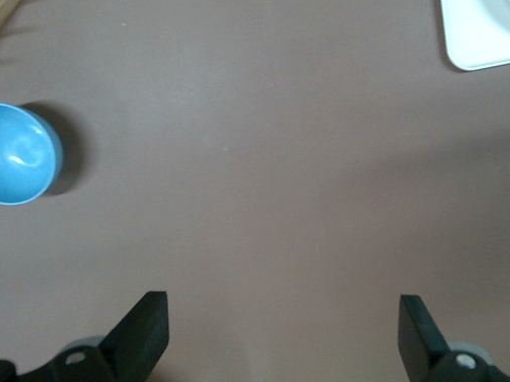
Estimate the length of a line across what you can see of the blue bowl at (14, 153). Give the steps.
Actual size ≈ 12.8 cm
Edge pixels: (22, 108), (22, 203)
Size in the image = 203 - 108 = 95 px
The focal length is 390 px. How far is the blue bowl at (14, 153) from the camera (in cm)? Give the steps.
Distance = focal length × actual size / size in the image = 390 × 12.8 / 95 = 52.5 cm
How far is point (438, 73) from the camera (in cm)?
55.1
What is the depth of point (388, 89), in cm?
55.4
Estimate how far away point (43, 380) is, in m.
0.102
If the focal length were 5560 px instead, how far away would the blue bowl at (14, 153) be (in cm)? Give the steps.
Distance = focal length × actual size / size in the image = 5560 × 12.8 / 95 = 749.1 cm
